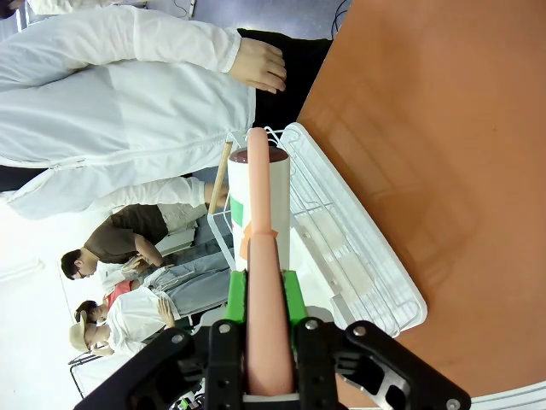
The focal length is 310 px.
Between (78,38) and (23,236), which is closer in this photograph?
(78,38)

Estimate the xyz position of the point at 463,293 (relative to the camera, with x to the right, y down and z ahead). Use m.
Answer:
(0.268, 0.116, 0.370)

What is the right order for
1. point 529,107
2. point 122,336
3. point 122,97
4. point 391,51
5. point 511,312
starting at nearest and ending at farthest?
point 529,107, point 511,312, point 391,51, point 122,97, point 122,336

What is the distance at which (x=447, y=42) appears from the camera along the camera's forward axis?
0.960ft

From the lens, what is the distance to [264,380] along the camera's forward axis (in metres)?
0.096

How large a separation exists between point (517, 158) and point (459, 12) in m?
0.183

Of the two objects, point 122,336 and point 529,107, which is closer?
point 529,107

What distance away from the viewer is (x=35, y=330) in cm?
279.0

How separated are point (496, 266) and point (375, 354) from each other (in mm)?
333

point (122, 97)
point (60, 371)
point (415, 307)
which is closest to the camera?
point (415, 307)

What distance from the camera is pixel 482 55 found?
261 millimetres

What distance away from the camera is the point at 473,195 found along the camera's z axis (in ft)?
1.078

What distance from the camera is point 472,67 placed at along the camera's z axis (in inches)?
10.98

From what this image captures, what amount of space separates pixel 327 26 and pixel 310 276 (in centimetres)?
131.9

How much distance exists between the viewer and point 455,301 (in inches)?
15.20

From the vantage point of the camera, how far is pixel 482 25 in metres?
0.245

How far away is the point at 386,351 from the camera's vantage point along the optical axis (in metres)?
0.097

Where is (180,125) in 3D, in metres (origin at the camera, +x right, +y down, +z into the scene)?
(-0.191, -0.174, 0.598)

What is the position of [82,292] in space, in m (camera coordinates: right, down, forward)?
(-2.465, 1.046, 3.365)

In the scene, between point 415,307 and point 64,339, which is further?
point 64,339

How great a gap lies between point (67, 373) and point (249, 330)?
3.907 metres

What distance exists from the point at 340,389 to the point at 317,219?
1.842ft

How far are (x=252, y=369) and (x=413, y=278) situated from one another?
1.383ft
